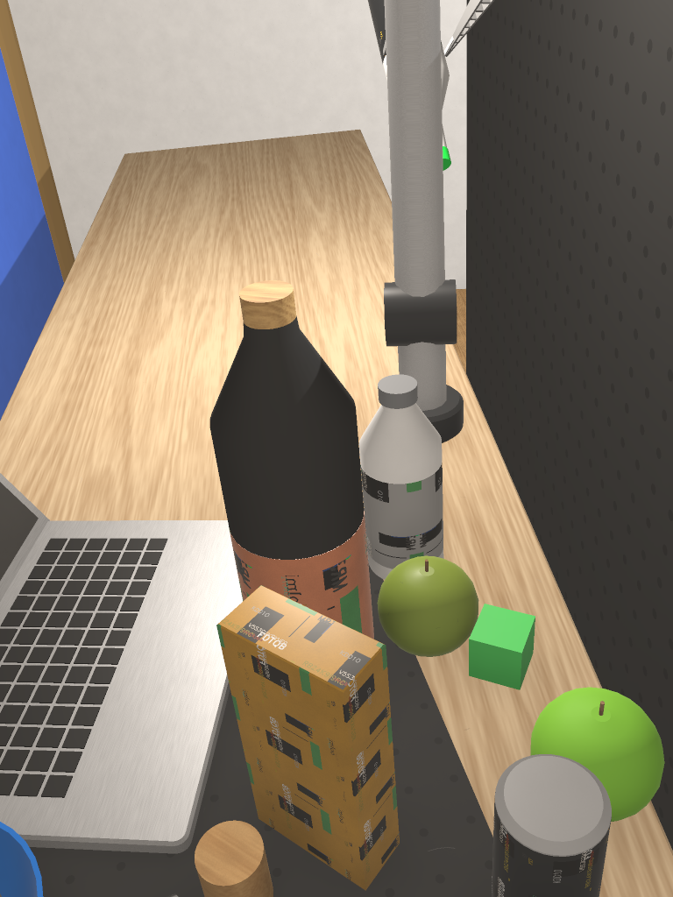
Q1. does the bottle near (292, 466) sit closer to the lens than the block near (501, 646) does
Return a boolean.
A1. True

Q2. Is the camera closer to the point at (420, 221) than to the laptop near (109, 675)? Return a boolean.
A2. False

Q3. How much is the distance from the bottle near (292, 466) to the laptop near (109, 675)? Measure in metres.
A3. 0.269

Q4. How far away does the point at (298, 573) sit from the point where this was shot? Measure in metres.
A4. 0.533

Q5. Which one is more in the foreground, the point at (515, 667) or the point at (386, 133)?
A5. point at (515, 667)

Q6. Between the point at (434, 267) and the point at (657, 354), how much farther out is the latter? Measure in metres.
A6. 0.263

